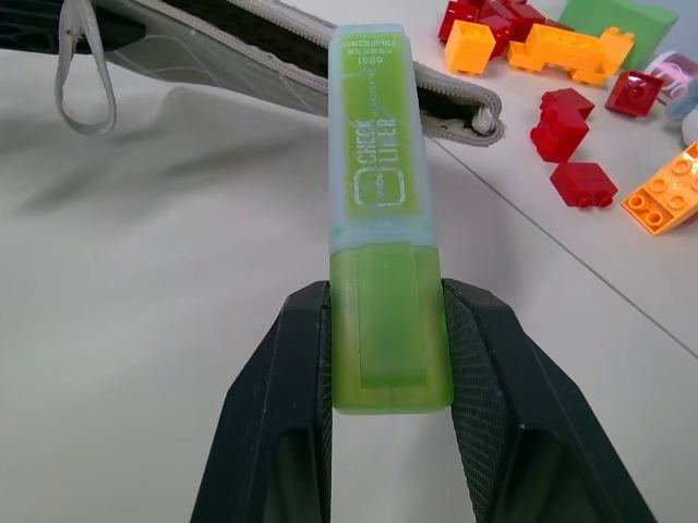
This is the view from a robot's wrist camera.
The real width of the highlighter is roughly one inch.
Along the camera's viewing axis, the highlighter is four inches out.
